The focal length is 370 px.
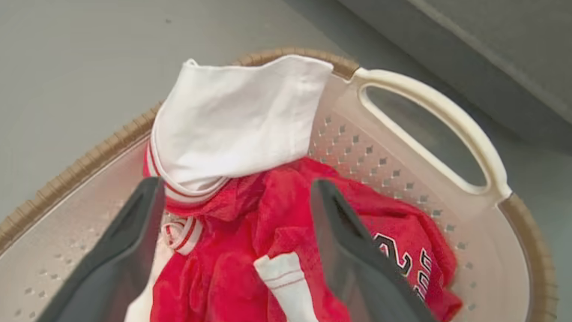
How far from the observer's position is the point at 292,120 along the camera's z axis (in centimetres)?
23.1

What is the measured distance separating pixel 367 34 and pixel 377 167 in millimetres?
271

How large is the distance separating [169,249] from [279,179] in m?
0.107

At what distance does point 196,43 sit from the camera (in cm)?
43.8

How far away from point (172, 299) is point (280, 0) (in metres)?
0.396

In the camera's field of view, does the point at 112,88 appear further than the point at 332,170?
Yes

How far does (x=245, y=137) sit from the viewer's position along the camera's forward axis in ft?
0.704

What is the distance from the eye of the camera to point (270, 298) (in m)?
0.239

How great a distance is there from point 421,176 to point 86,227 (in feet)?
0.717

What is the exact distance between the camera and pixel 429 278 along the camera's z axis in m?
0.258

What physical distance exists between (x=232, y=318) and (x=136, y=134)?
13.6cm

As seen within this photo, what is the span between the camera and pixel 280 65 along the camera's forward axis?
0.672ft

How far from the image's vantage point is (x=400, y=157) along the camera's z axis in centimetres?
25.8

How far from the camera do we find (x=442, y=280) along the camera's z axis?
0.263 m

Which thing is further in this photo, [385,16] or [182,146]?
[385,16]

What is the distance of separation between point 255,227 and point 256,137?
0.221 feet

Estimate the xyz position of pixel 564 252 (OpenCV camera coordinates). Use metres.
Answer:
(0.281, 0.093, 0.408)

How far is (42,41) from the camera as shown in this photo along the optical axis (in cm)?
40.1

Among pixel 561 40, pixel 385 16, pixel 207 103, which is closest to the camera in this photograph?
pixel 207 103

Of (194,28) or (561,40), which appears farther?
(194,28)

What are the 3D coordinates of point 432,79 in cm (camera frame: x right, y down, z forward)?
(16.2, -9.0, 44.1)

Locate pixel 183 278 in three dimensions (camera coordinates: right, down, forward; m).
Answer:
(-0.076, 0.087, 0.264)

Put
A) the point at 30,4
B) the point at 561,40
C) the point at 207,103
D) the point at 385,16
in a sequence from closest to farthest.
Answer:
the point at 207,103 → the point at 561,40 → the point at 385,16 → the point at 30,4
